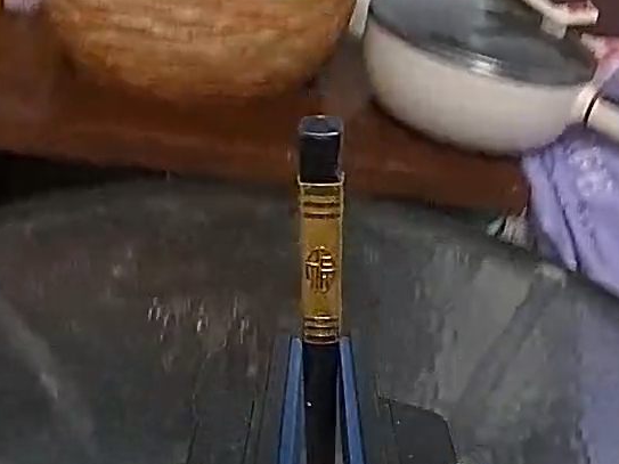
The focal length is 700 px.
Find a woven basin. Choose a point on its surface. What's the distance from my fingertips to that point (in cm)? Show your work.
Where the fingertips would meet: at (321, 353), depth ≈ 13.1 cm
Woven basin: at (182, 14), depth ≈ 67.2 cm
Ahead = object depth - fingertip depth = 67.2 - 13.1 = 54.1 cm
Right of the fingertips ≈ -13.9 cm
Down from the fingertips ≈ -19.1 cm
Straight-line distance = √(ahead² + right² + down²) = √(54.1² + (-13.9)² + (-19.1)²) = 59.0 cm
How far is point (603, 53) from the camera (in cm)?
86.6
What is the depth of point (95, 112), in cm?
72.3
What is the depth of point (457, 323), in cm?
53.8
